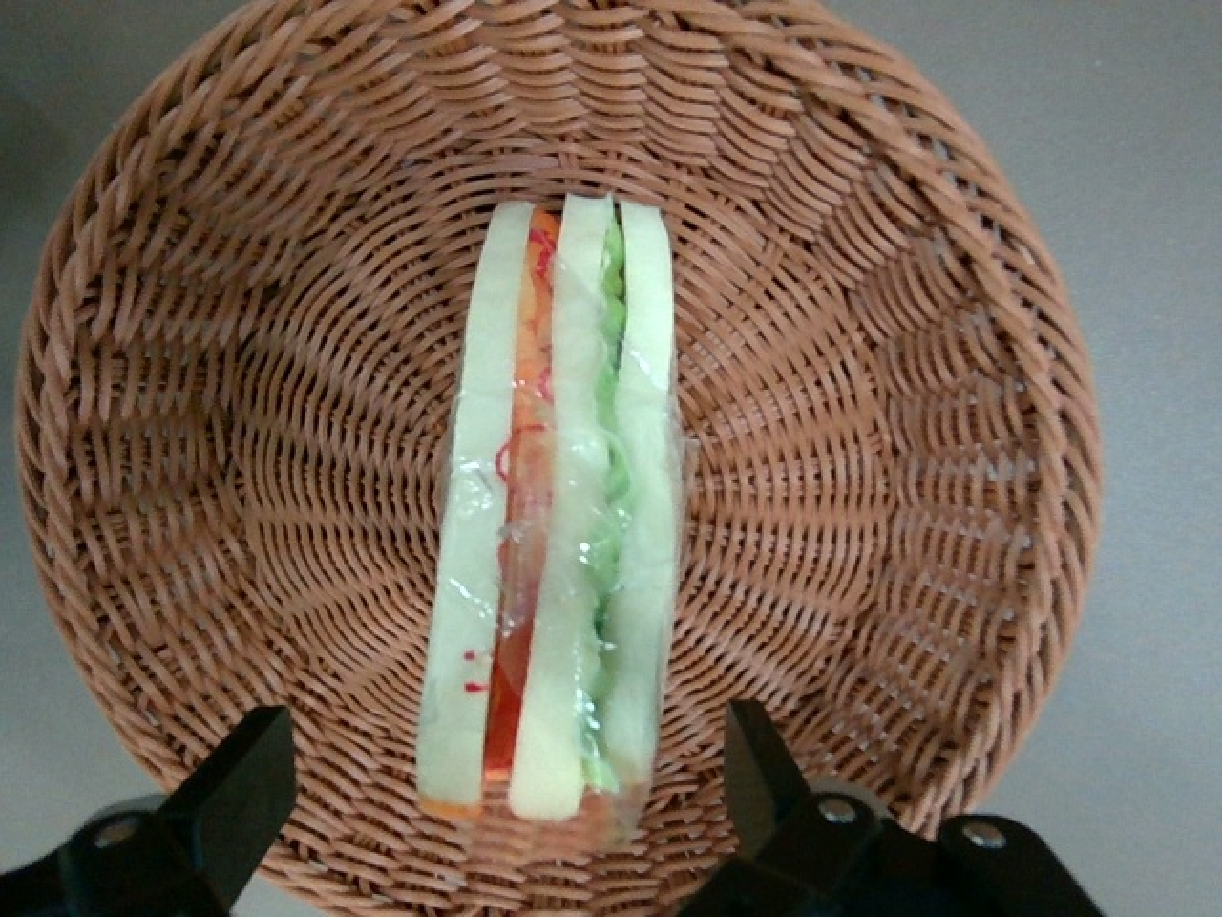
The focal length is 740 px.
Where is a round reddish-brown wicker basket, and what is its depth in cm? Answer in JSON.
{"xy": [896, 478], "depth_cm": 22.9}
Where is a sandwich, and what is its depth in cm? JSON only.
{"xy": [554, 554], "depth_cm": 15.1}
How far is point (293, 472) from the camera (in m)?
0.24
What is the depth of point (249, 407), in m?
0.24
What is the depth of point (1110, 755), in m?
0.26
